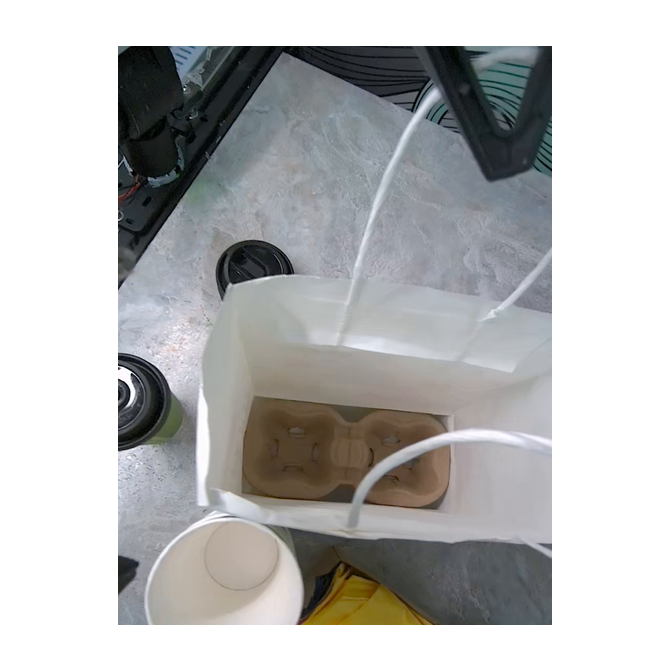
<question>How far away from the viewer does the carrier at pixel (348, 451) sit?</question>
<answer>36.1 centimetres</answer>
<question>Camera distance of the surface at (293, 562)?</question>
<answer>18.5 centimetres</answer>
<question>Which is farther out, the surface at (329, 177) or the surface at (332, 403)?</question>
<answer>The surface at (329, 177)</answer>
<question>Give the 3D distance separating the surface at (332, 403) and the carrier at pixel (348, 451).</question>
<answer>5.9 centimetres</answer>
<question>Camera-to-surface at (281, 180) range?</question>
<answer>53.1 centimetres</answer>
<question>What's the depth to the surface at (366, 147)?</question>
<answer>57.0 centimetres</answer>
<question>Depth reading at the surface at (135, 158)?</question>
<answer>45.6 centimetres</answer>
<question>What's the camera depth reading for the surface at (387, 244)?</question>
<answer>51.8 centimetres</answer>
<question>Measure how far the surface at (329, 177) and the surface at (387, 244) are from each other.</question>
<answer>12.5 centimetres</answer>
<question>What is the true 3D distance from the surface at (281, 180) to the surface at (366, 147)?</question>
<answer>13.0 centimetres</answer>
